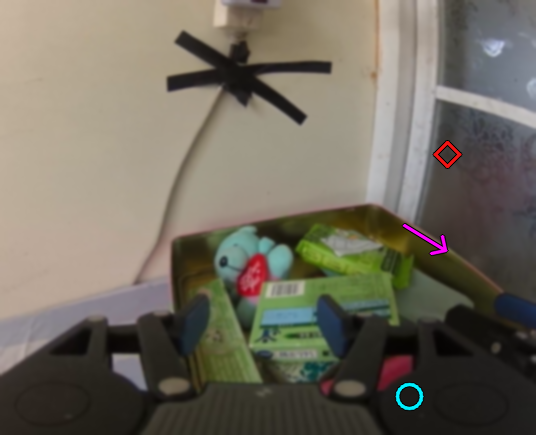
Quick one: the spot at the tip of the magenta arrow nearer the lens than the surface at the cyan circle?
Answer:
No
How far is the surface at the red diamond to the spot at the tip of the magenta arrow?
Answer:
It comes to 0.196 m.
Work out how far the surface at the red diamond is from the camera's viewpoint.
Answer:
Roughly 0.415 m.
